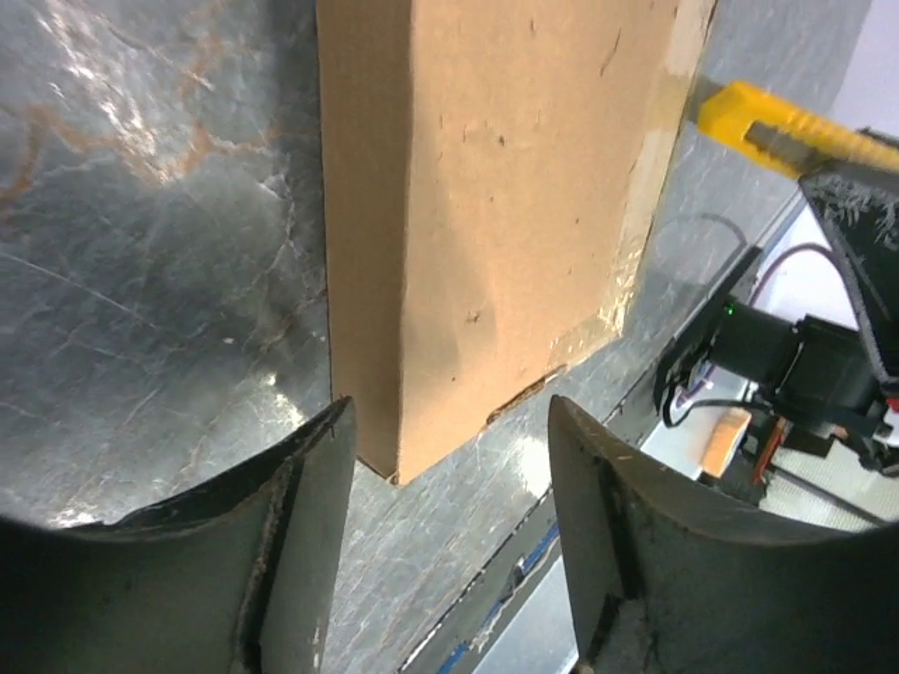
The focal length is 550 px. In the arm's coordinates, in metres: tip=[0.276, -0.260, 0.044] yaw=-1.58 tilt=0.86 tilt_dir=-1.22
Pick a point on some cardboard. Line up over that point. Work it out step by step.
Cardboard: at (497, 132)
Going straight down, the gripper lands at: (433, 400)
Offset right in the image ≈ 0.020 m
Offset up in the image ≈ 0.068 m
Image right, in the arm's axes = (cos(yaw), sin(yaw)) = (cos(-1.58), sin(-1.58)) = (-0.009, -1.000)
Image up, in the arm's axes = (-sin(yaw), cos(yaw)) = (1.000, -0.009)
Move = offset right × image right + offset up × image up = 0.020 × (-0.009, -1.000) + 0.068 × (1.000, -0.009) = (0.068, -0.021) m
Target = tip + move = (0.276, -0.260) + (0.068, -0.021) = (0.344, -0.281) m
Length of the move = √(0.068² + (-0.021)²) = 0.071 m
Lined up to begin with (within 0.02 m)? 0.071 ≥ 0.02, so no
